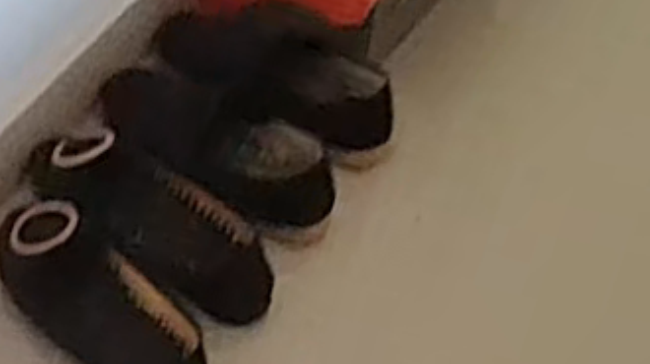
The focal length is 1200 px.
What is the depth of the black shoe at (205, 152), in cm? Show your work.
Edges: (116, 71), (331, 216)
Physical size parallel to the image plane: about 23.0 cm
Size in the image = sqrt((331 - 116)^2 + (216 - 71)^2) = 259 px
Distance from the camera = focal length * physical size / size in the image = 1200 * 23.0 / 259 = 106.6 cm
